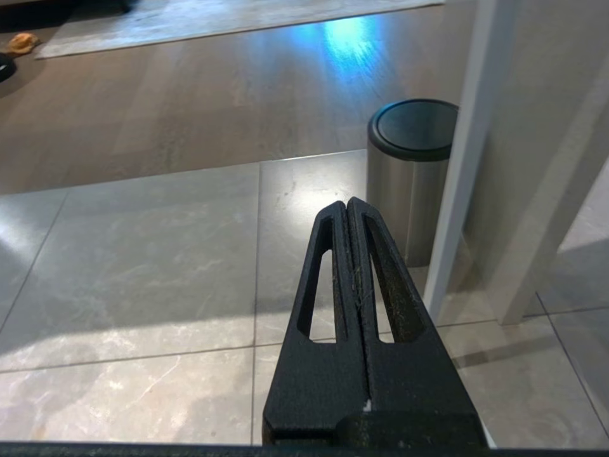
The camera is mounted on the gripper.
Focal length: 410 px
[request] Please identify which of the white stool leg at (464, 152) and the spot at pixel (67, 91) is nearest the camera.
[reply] The white stool leg at (464, 152).
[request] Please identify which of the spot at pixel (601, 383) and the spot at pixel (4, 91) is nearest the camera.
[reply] The spot at pixel (601, 383).
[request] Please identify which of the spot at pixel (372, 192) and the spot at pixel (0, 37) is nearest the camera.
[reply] The spot at pixel (372, 192).
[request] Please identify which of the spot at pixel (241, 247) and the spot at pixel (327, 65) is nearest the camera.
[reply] The spot at pixel (241, 247).
